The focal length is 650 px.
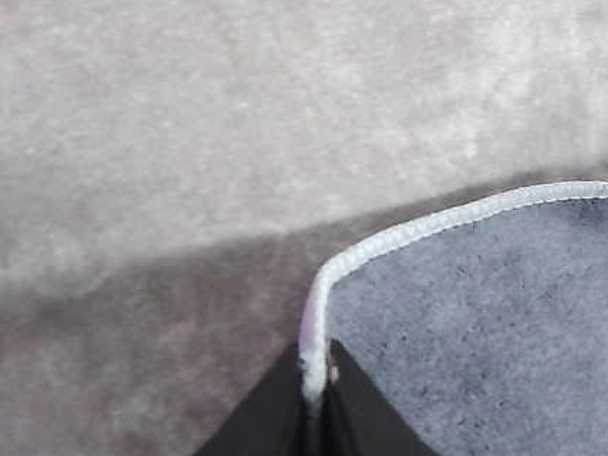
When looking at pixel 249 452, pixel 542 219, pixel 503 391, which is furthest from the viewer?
pixel 542 219

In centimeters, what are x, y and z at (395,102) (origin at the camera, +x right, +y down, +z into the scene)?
(2.7, -3.7, 18.9)

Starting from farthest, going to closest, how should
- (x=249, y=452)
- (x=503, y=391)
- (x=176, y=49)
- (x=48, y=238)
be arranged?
(x=503, y=391)
(x=176, y=49)
(x=48, y=238)
(x=249, y=452)

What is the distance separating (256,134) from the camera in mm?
165

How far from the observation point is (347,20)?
0.18 metres

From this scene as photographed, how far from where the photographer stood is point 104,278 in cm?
14.2

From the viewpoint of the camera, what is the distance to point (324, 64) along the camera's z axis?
179mm

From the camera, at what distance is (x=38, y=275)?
0.444 feet

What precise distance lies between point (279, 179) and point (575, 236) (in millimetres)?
108

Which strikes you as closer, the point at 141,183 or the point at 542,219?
the point at 141,183

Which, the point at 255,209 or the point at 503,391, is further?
the point at 503,391

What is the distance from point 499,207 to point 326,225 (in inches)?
2.39

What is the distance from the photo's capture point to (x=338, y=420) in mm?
95

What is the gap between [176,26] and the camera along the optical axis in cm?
15.9

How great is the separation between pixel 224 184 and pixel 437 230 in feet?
0.21

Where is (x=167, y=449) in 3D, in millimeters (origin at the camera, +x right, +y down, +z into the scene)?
(-29, 47, 142)

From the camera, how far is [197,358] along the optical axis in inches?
5.86

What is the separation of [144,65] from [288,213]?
0.163 ft

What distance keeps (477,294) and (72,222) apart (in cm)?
11.3

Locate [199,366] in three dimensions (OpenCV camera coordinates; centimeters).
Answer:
(-2.4, 3.1, 14.8)

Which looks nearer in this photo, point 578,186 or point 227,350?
point 227,350

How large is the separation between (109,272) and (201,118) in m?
0.04

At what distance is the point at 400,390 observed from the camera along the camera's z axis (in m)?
0.17
